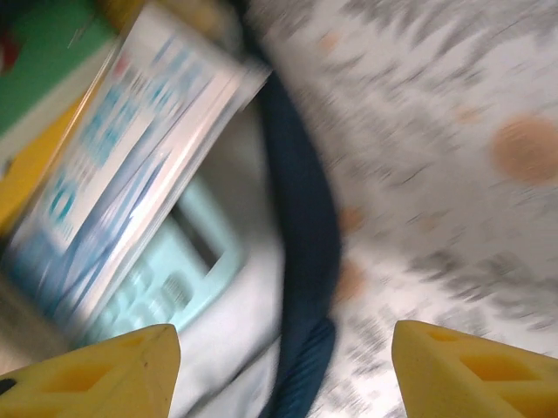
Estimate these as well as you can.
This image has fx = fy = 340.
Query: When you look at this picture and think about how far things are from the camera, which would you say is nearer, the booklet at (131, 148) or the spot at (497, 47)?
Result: booklet at (131, 148)
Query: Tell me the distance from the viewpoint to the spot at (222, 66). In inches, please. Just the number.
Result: 6.3
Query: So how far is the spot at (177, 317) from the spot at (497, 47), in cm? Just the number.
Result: 26.5
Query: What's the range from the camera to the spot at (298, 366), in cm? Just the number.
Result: 16.8
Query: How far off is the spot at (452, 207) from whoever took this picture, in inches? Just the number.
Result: 8.3
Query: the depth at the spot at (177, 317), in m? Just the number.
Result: 0.178
